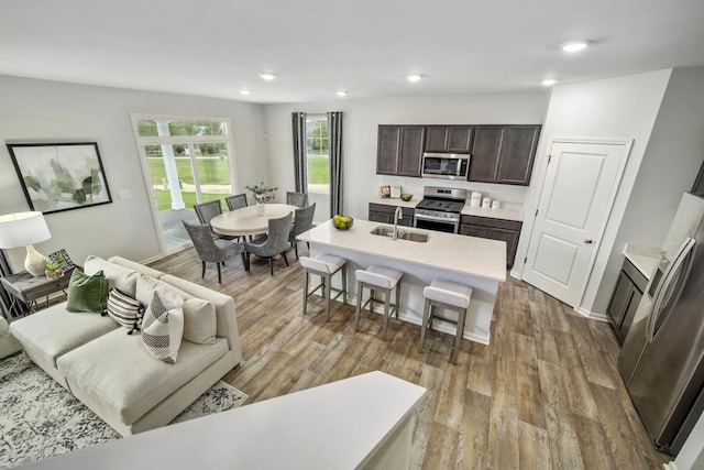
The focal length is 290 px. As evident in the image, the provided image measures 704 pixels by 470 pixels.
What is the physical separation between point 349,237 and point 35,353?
9.87 ft

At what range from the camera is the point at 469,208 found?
482 centimetres

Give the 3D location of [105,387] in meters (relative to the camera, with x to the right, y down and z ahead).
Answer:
(-1.67, 1.03, 1.99)

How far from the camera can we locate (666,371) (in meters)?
2.08

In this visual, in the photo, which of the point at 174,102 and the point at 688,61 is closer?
the point at 688,61

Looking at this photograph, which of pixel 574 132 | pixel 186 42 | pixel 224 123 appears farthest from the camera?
pixel 224 123

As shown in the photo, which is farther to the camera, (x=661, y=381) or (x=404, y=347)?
(x=404, y=347)

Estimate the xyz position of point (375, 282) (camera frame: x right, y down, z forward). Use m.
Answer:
(0.24, 0.48, 2.97)

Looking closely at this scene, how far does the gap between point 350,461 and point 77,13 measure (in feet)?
7.63

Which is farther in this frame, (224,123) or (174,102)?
(224,123)

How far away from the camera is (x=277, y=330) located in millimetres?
3254

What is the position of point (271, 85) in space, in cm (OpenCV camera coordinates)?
(-104, -192, 379)

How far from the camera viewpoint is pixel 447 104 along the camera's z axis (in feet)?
16.1

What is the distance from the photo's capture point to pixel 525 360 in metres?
2.85

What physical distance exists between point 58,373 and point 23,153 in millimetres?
2627

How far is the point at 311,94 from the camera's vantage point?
4660mm

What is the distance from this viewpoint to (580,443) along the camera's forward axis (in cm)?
212

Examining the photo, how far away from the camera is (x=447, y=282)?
9.70ft

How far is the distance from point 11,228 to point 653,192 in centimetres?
635

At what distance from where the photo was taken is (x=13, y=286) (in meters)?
2.96

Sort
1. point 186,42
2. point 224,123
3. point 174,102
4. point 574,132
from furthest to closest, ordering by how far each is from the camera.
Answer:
1. point 224,123
2. point 174,102
3. point 574,132
4. point 186,42

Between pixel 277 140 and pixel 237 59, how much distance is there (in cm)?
418

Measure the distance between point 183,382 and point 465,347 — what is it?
257cm
